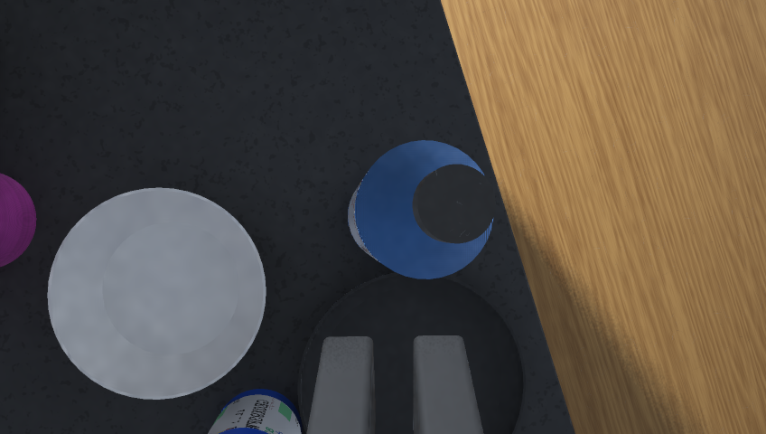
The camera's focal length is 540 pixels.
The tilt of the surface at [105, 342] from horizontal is 51°.
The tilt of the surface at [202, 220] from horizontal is 51°.
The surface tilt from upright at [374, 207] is 26°.
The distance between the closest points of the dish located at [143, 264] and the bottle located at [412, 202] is 6.6 centimetres.
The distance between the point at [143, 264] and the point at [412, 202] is 25.6 centimetres.
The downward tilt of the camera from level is 84°.
